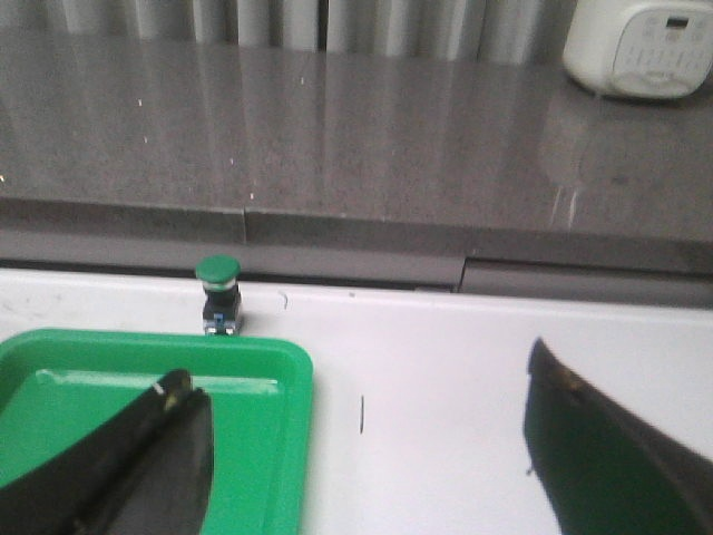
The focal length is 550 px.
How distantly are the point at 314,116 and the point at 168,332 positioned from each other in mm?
379

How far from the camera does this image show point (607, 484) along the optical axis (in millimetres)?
82

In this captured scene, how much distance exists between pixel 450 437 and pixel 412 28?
859mm

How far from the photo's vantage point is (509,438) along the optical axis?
448 millimetres

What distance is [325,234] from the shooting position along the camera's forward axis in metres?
0.549

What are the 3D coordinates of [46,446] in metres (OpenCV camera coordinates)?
(-0.228, 0.143, 0.412)

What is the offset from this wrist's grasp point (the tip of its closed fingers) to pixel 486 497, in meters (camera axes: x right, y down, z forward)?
(0.094, 0.145, 0.287)

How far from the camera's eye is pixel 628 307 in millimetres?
598

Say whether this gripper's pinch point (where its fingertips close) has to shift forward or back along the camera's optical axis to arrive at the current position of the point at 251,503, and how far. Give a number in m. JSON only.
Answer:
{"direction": "forward", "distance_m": 0.270}

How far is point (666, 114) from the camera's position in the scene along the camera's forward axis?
86.9 centimetres

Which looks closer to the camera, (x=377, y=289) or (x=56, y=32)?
(x=377, y=289)

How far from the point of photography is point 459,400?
18.77 inches

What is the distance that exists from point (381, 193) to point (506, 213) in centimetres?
13.1

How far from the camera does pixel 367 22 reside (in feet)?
3.542

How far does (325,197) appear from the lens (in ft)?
1.864

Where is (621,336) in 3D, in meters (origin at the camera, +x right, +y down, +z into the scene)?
(0.270, 0.082, 0.558)

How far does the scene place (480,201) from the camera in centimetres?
58.2

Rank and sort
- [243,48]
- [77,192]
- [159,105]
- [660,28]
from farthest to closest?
[243,48] > [660,28] > [159,105] > [77,192]

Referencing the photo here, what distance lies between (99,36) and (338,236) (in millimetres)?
785

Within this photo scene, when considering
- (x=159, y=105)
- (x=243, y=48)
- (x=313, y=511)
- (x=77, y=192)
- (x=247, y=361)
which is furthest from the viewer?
(x=243, y=48)

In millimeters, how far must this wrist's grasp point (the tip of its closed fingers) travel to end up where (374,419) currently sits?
354

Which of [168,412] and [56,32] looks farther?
[56,32]

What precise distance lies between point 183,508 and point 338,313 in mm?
460

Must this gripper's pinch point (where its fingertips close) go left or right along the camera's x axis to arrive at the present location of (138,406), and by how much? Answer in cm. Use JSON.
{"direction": "left", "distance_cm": 4.0}

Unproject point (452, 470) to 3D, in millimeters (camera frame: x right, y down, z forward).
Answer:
(76, 165, 420)

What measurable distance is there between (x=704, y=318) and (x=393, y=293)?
332mm
